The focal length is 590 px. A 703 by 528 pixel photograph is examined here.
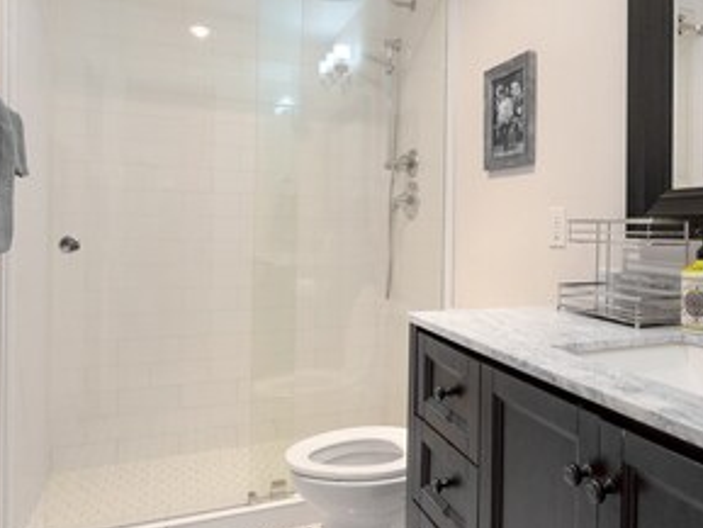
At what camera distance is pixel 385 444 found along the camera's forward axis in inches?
77.3

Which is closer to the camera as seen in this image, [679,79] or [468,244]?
[679,79]

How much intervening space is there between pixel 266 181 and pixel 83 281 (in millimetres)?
794

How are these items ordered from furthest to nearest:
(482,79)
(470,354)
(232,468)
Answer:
(232,468) → (482,79) → (470,354)

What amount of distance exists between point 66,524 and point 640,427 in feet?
6.70

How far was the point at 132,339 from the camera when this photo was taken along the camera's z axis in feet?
8.53

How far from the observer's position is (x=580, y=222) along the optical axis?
154cm

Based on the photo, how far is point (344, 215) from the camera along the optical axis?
261 cm

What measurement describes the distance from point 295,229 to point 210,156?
504mm

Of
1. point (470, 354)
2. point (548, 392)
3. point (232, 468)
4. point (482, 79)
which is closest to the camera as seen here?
point (548, 392)

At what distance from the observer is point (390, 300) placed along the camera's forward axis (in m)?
2.67

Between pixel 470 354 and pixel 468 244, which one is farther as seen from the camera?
pixel 468 244

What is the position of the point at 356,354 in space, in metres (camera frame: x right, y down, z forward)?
(0.05, 0.39, 2.63)

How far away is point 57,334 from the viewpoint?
244cm

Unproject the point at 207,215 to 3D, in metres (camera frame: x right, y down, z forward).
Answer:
(-0.59, -0.22, 2.66)

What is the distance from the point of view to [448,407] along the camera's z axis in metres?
1.16

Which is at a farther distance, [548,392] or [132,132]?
[132,132]

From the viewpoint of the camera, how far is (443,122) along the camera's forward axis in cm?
238

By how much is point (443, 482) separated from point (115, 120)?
202cm

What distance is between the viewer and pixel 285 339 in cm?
254

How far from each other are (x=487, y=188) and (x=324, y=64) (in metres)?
0.96

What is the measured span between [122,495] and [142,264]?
2.90ft

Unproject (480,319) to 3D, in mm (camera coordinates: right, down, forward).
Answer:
(298, 123, 1299)
